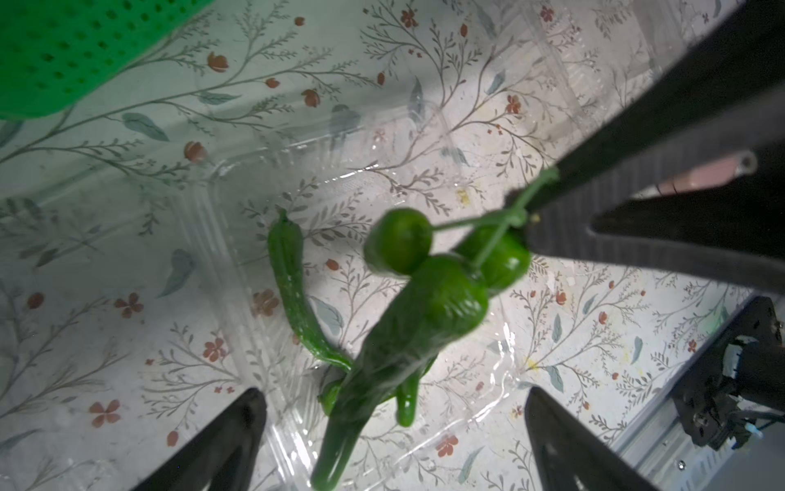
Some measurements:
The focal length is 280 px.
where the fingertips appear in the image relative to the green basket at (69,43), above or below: below
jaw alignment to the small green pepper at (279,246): 0.064 meters left, 0.016 meters up
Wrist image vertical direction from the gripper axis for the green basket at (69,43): up
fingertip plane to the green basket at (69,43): 0.073 meters
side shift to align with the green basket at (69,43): 0.132 meters left
